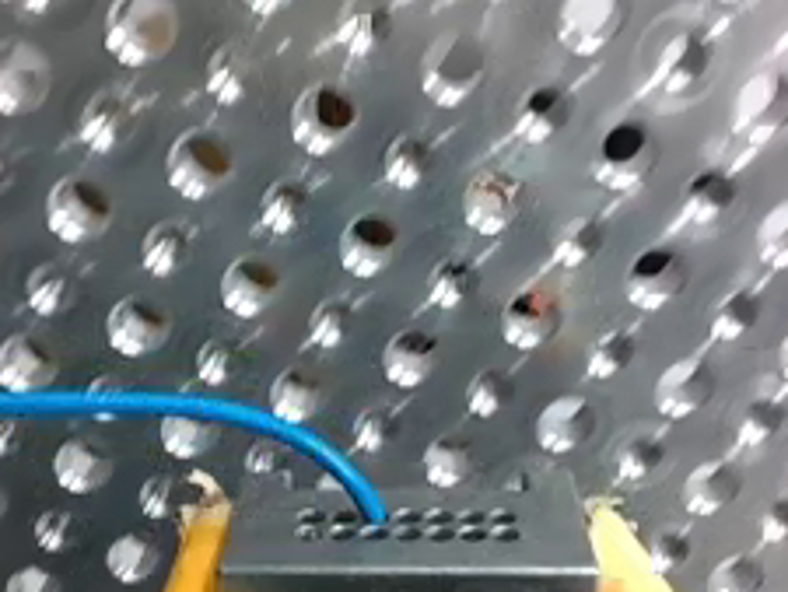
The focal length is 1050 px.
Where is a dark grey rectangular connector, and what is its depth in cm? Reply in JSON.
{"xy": [450, 579], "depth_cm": 11.1}
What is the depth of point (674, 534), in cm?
18.5
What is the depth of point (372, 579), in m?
0.11
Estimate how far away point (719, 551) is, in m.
0.19
